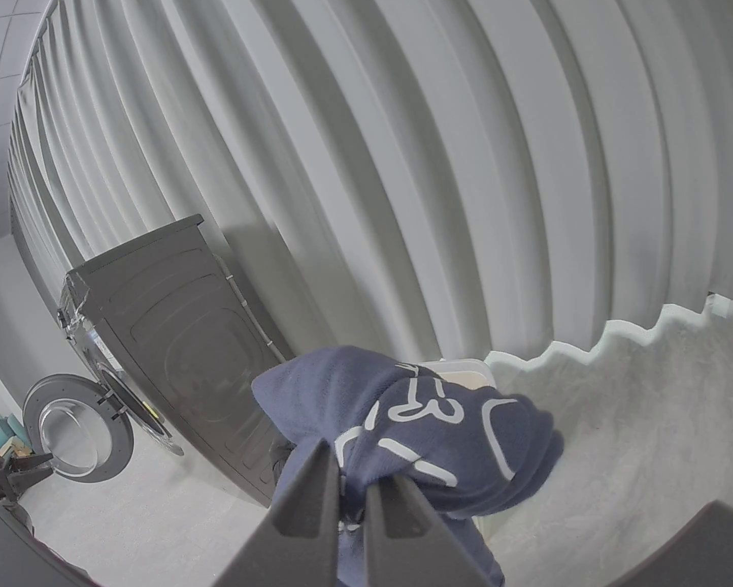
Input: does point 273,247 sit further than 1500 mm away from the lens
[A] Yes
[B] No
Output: [B]
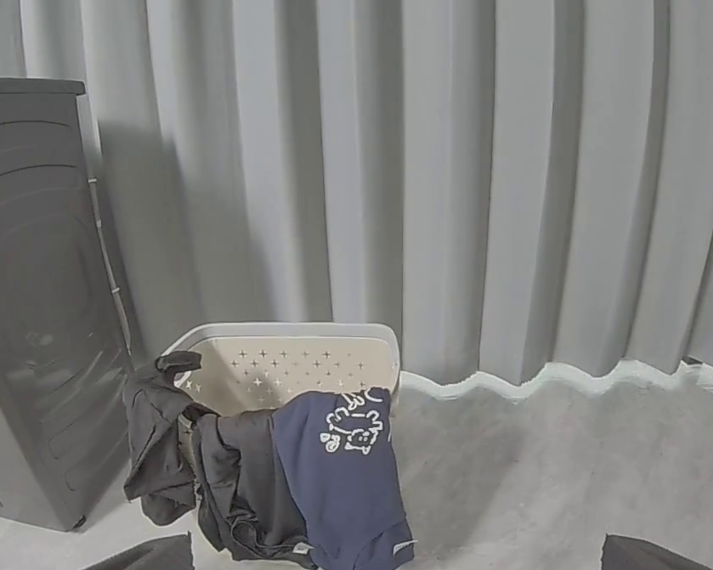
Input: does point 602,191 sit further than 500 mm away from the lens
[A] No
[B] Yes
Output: [B]
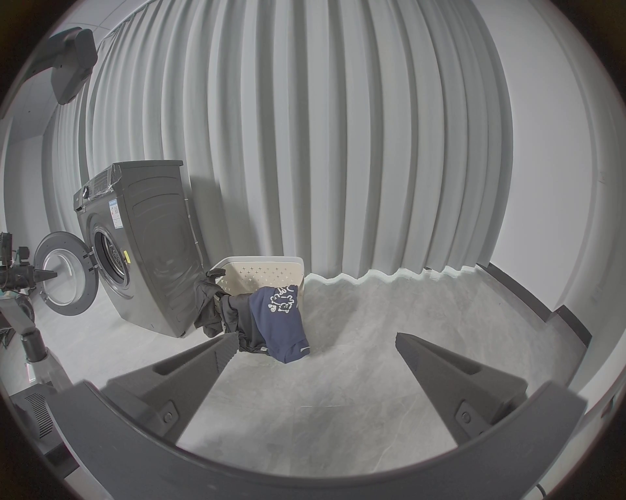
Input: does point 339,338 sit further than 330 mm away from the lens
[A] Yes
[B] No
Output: [A]
